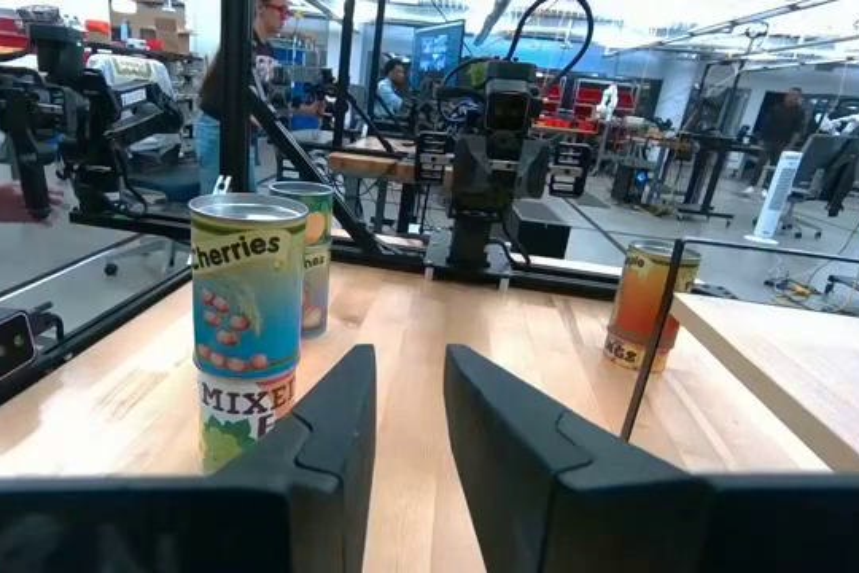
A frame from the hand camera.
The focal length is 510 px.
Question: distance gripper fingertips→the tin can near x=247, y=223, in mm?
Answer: 185 mm

